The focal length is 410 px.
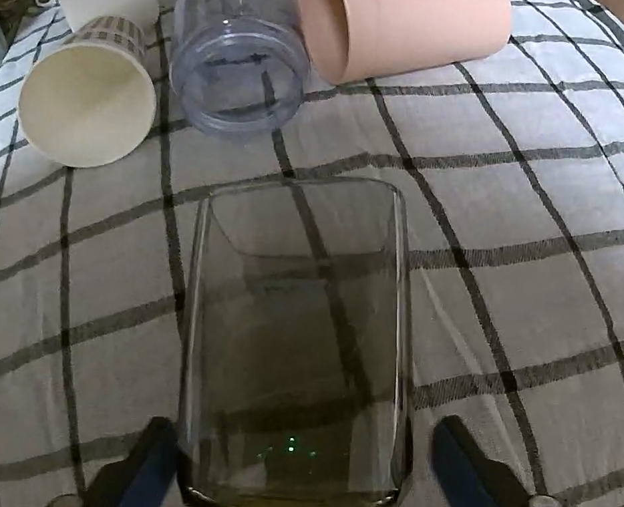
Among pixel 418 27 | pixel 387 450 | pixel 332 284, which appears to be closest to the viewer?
pixel 387 450

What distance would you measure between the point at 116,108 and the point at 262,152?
78 millimetres

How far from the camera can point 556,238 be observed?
16.2 centimetres

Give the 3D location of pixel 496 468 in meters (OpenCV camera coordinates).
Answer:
(0.044, 0.049, 0.080)

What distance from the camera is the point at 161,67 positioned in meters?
0.24

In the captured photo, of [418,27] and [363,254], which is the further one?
[418,27]

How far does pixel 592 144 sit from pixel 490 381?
0.15m

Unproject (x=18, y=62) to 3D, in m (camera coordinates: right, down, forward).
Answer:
(-0.279, -0.200, 0.294)

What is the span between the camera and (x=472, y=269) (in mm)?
159

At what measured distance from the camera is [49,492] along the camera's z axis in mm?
128

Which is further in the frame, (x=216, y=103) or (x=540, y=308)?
(x=216, y=103)

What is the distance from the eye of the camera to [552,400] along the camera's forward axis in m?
0.13

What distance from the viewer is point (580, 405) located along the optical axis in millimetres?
129

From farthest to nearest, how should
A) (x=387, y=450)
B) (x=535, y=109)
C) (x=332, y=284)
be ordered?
1. (x=535, y=109)
2. (x=332, y=284)
3. (x=387, y=450)

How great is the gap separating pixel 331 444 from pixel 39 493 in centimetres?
13.7

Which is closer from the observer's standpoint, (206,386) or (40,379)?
(206,386)

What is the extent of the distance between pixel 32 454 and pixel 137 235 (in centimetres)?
11.4

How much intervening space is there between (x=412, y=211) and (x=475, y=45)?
0.11 m

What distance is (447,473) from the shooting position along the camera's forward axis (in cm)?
9.2

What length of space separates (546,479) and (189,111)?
21.9 cm

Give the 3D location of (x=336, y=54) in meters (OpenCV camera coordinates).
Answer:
(0.013, -0.106, 0.200)

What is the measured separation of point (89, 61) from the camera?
0.16 m

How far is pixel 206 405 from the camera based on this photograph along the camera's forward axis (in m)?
0.11
